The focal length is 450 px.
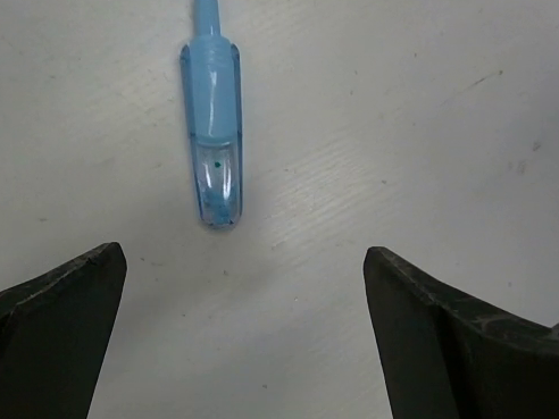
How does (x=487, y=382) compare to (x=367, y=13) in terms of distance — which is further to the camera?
(x=367, y=13)

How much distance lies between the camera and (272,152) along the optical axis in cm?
22.2

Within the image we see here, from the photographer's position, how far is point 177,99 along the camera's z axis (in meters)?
0.21

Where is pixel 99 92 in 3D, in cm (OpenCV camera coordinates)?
(-8.2, -5.3, 19.8)

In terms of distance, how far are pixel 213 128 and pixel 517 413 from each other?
0.16 meters

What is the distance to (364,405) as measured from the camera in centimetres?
25.3

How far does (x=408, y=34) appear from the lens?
0.764ft

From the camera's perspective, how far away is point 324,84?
22.5 centimetres

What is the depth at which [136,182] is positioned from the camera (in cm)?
20.7

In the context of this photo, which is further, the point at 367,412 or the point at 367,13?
the point at 367,412

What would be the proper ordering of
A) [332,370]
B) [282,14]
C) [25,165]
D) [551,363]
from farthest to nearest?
[332,370], [282,14], [25,165], [551,363]

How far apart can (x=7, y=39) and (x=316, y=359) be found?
8.46 inches

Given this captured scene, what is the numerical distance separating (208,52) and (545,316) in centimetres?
24.9

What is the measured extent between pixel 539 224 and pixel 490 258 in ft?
0.12

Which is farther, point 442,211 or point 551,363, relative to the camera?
point 442,211

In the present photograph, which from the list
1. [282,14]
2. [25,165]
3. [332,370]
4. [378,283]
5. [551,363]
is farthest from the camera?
[332,370]

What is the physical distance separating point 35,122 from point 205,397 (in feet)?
0.52

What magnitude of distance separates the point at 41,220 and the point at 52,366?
118 millimetres

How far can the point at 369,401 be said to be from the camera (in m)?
0.25

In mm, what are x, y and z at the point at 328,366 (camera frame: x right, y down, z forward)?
(27, 85, 244)

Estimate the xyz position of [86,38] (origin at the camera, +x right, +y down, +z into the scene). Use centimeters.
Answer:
(-8.6, -7.7, 19.4)

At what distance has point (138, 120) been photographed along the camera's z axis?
0.20 m

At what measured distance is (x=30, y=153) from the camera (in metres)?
0.19
